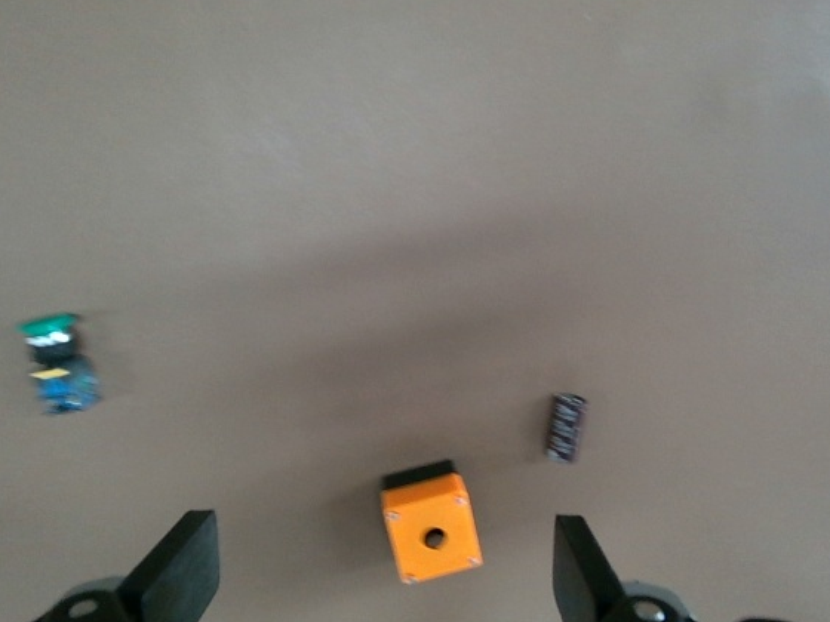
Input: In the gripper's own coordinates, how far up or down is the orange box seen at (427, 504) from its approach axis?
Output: Down: 139mm.
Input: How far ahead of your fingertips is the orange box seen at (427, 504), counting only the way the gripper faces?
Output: Around 322mm.
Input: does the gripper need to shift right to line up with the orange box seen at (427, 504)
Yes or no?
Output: Yes.
